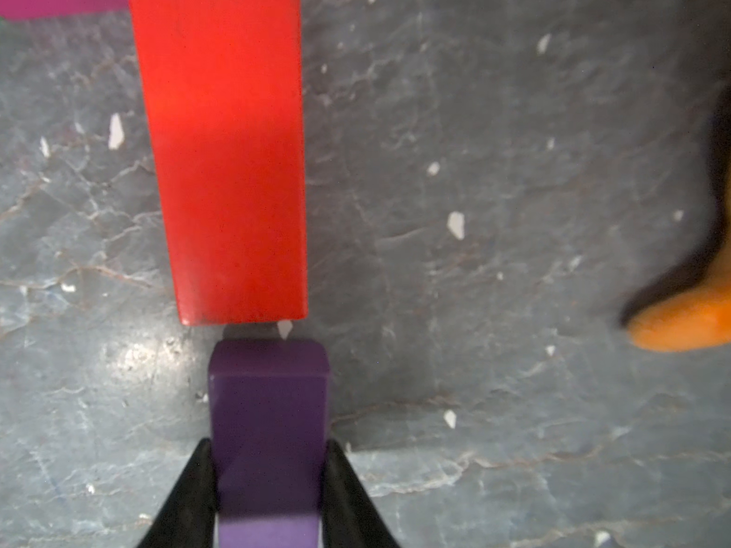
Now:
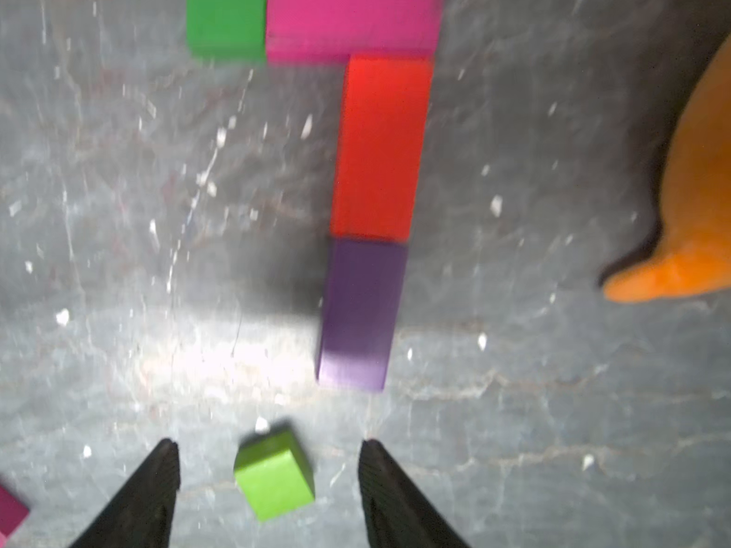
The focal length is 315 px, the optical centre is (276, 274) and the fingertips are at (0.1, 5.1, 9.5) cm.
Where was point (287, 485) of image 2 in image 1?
out of view
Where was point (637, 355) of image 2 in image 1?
[673, 408]
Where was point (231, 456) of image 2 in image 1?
out of view
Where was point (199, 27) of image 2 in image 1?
out of view
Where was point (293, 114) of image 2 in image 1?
[86, 109]
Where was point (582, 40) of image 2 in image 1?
out of view
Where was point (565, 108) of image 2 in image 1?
[566, 41]
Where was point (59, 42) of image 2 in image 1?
out of view
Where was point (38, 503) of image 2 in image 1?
out of view
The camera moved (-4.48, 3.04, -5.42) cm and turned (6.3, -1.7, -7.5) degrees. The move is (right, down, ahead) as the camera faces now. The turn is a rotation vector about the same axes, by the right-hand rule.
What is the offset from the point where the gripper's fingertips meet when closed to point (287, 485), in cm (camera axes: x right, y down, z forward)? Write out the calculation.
Match in image 1: out of view, so can't triangulate
Depth ≈ 15.1 cm
Right of the camera ≈ 0.5 cm
Down from the camera ≈ 9.5 cm
Offset = (right, down, depth) − fingertips = (0.5, 9.5, 15.1) − (0.1, 5.1, 9.5) = (0.4, 4.4, 5.6) cm
Is that point where the fingertips would close? no
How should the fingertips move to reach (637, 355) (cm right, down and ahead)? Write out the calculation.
Match in image 1: (673, 408)
Lens distortion: small
Corrected for the turn = (673, 408) rotated by (-6.3, 1.7, 7.5) degrees = (701, 516)
Disparity in y = 516 − 355 = 161 px
Pixels from centre = 516 − 274 = 242 px
Depth = (focal length × move down − pixels from centre × move ahead) / disparity = (315 × 3.04 − 242 × (-5.42)) / 161 = (957.6 − (-1311.64)) / 161 = 2269.24 / 161 = 14.1 cm
Right of the camera ≈ 16.3 cm
Down from the camera ≈ 3.4 cm
Offset = (right, down, depth) − fingertips = (16.3, 3.4, 14.1) − (0.1, 5.1, 9.5) = (16.2, -1.7, 4.6) cm
Is that point where the fingertips would close? no
